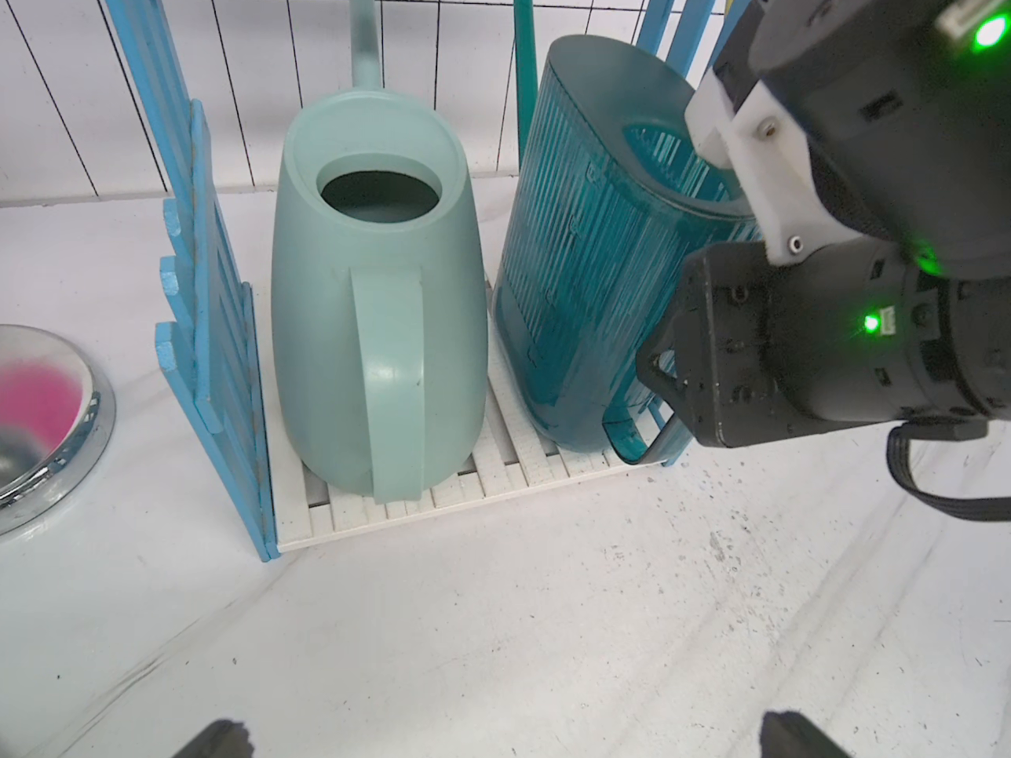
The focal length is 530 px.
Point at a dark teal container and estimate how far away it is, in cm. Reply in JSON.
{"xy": [620, 205], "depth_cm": 22.4}
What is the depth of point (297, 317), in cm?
23.6
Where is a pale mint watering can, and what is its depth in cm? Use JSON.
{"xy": [379, 280], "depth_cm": 21.3}
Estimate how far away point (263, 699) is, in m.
0.28
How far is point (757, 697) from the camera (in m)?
0.32
